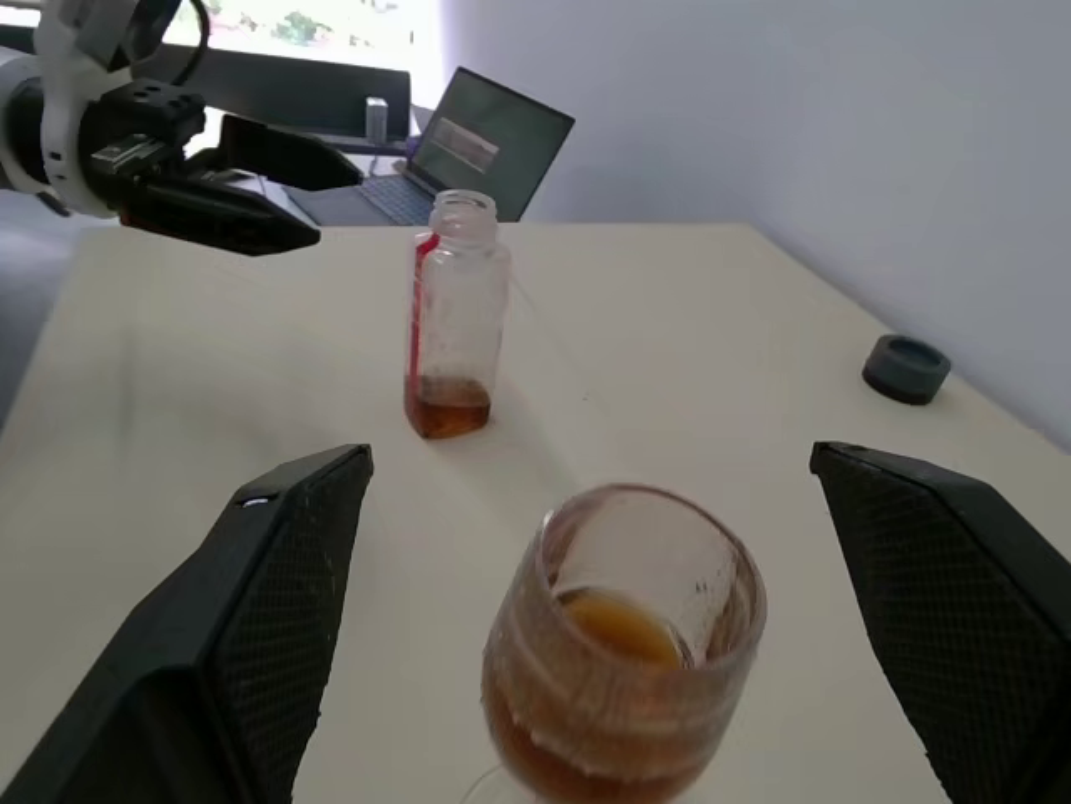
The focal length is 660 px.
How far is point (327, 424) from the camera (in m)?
0.437
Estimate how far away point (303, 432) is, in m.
0.428
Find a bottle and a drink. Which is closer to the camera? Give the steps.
Bottle: pixel (459, 297), depth: about 38.3 cm
Drink: pixel (444, 406), depth: about 42.7 cm
Compare the depths: 38.3 < 42.7
Closer: bottle
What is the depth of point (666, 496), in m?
0.183
